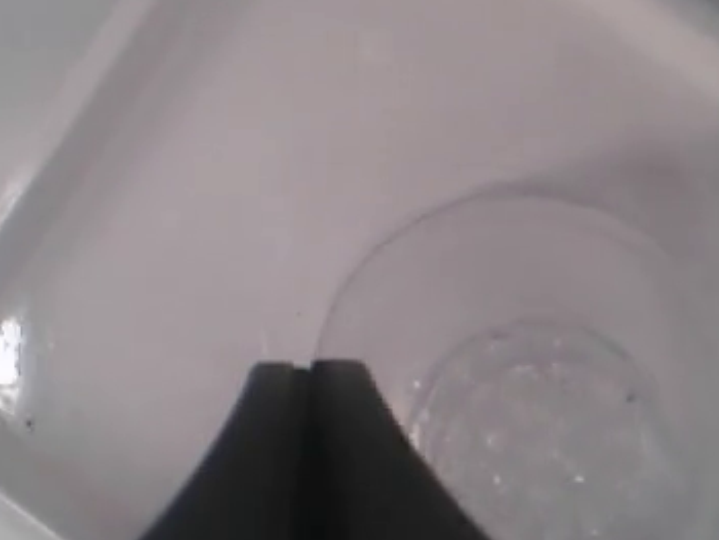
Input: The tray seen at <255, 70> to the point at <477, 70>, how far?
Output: 5.2 cm
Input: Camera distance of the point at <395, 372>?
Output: 23.6 cm
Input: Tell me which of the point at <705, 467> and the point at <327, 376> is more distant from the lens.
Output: the point at <705, 467>
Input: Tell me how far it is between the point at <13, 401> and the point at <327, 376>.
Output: 15.7 cm
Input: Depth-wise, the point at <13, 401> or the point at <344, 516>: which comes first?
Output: the point at <344, 516>
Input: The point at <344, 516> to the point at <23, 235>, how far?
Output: 17.5 cm
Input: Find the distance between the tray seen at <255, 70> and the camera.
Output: 23.8 cm
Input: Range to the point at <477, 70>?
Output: 23.4 cm
